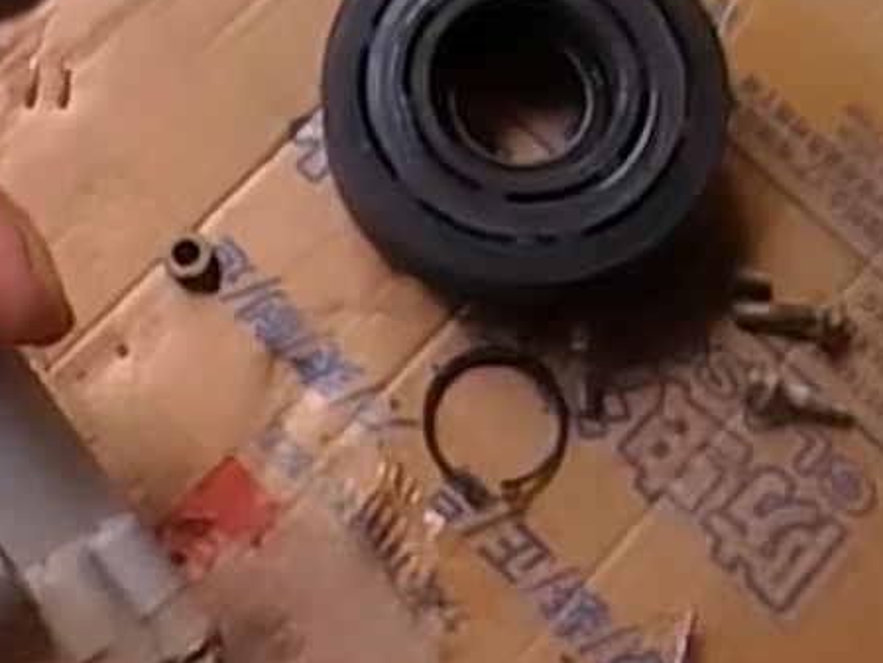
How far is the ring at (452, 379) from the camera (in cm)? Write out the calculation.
Endpoints: (484, 344), (484, 508)
True span ~ 4.2 cm
Apparent span = 508 - 344 = 164 px
Focal length ~ 1500 px
Depth = focal length * true span / apparent span = 1500 * 4.2 / 164 = 38.4 cm
